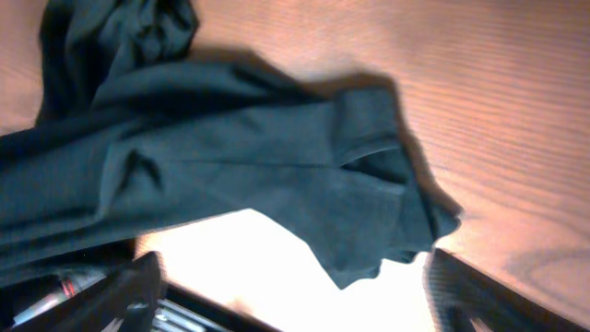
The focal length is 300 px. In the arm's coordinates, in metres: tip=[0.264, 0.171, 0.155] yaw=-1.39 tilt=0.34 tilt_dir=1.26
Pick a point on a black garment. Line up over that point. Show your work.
Black garment: pixel (169, 143)
Going straight down, the gripper lands at: (348, 163)
Gap right in the picture ≈ -0.147 m
Gap up in the picture ≈ 0.010 m
Picture right, in the arm's axes = (cos(yaw), sin(yaw)) = (cos(-1.39), sin(-1.39)) = (0.180, -0.984)
Picture up, in the arm's axes = (-sin(yaw), cos(yaw)) = (0.984, 0.180)
Move = gap right × picture right + gap up × picture up = -0.147 × (0.180, -0.984) + 0.010 × (0.984, 0.180) = (-0.017, 0.146) m
Goal = tip + move = (0.264, 0.171) + (-0.017, 0.146) = (0.247, 0.317) m
Length of the move = √((-0.017)² + 0.146²) = 0.147 m
Lined up already (within 0.02 m)? 0.147 ≥ 0.02, so no
